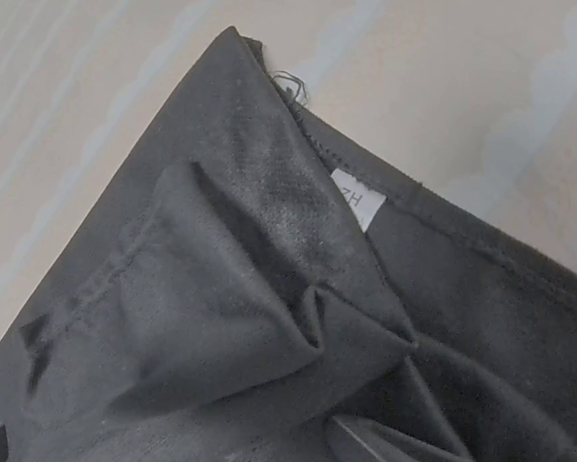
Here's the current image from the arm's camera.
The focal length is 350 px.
d(the spot at pixel (429,342), the spot at pixel (385,19)) (centimetres) = 11.5
closest to lens, the spot at pixel (429,342) or the spot at pixel (385,19) = spot at pixel (429,342)
the spot at pixel (298,223) → the spot at pixel (100,28) length (centimetres) = 19.8
camera distance difference the spot at pixel (100,28) vs the spot at pixel (88,385) (centimetres) = 6.8
